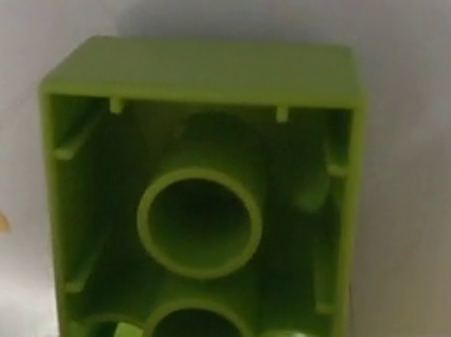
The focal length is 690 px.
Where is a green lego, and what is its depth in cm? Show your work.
Location: (202, 160)
Endpoints: (56, 289), (346, 299)
Size in the image = √((346 − 56)² + (299 − 289)²) = 290 px
Real size ≈ 3.3 cm
Distance = focal length × real size / size in the image = 690 × 3.3 / 290 = 7.9 cm
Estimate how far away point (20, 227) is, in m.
0.103
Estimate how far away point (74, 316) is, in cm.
8.2
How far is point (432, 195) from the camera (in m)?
0.090
